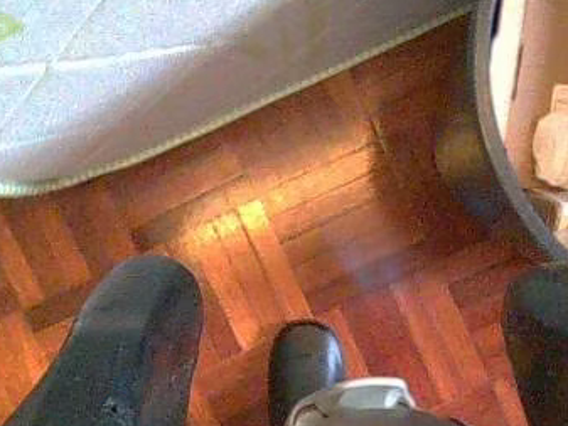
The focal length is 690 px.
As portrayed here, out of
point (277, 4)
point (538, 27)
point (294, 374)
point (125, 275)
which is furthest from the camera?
point (294, 374)

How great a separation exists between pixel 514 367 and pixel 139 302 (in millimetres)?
56

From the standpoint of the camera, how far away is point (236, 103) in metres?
0.602

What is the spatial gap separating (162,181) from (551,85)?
1.150 ft

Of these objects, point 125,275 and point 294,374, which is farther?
point 294,374

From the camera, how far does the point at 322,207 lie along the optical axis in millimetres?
653

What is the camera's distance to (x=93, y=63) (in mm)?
377

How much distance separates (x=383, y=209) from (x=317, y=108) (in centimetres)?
11.2

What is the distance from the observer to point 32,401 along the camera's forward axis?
0.220ft

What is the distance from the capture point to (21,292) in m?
0.650

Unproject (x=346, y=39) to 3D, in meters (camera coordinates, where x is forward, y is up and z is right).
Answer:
(0.554, 0.137, 0.050)

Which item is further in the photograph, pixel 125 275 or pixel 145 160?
pixel 145 160

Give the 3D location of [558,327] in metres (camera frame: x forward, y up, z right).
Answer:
(0.083, -0.014, 0.034)

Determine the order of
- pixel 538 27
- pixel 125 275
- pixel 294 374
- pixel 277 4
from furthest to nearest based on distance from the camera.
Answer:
1. pixel 294 374
2. pixel 538 27
3. pixel 277 4
4. pixel 125 275

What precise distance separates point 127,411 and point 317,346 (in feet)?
1.836

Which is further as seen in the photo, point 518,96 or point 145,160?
point 145,160

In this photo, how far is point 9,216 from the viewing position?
650mm

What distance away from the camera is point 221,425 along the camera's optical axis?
0.649 meters

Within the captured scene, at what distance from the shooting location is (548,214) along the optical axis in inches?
18.76

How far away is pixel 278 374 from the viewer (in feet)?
2.008

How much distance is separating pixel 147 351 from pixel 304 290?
0.583m

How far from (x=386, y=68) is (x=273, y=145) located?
4.93 inches

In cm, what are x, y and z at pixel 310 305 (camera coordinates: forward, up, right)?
(65.3, -8.9, 2.7)
